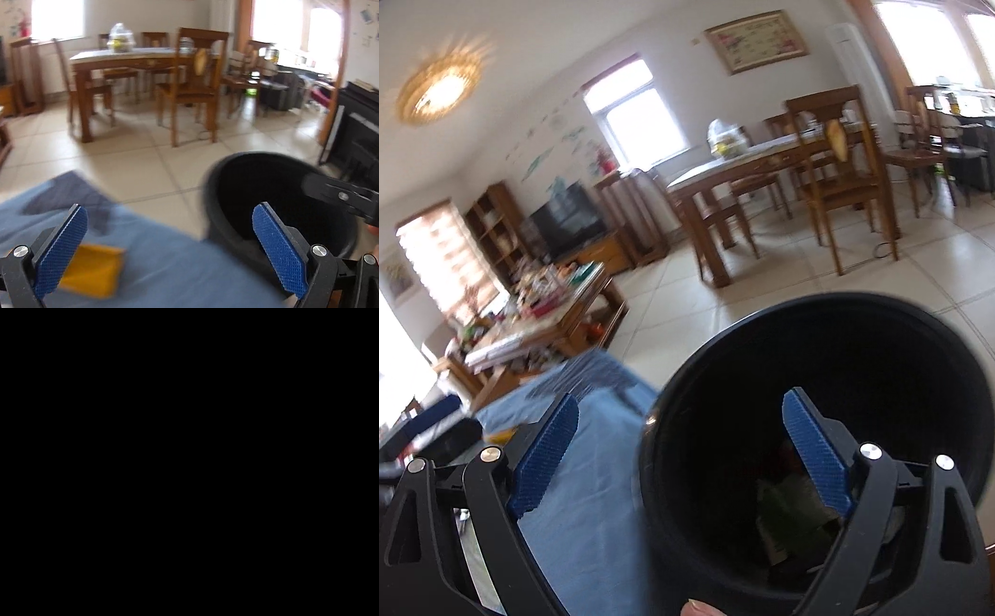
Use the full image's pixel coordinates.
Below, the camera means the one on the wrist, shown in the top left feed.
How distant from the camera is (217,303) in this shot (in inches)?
6.55

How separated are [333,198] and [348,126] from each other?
2015 mm

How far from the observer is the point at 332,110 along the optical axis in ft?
5.94

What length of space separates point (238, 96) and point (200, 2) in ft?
5.91

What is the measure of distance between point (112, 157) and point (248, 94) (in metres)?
2.43

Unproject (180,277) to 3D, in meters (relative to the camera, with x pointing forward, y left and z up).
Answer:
(0.189, 0.006, -0.126)

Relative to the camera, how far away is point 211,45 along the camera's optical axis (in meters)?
1.46

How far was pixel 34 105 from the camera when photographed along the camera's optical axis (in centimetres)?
239.4

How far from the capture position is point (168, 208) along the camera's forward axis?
1.24 meters

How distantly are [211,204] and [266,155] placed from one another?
185 millimetres

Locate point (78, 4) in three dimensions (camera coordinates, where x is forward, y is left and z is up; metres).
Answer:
(2.252, 1.594, 2.259)

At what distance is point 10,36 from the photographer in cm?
194.2

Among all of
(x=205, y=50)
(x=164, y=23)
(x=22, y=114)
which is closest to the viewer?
(x=205, y=50)

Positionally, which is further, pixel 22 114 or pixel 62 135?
pixel 22 114

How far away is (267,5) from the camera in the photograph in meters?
3.22

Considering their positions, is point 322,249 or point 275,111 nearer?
point 322,249

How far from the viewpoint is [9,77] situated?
2072 millimetres
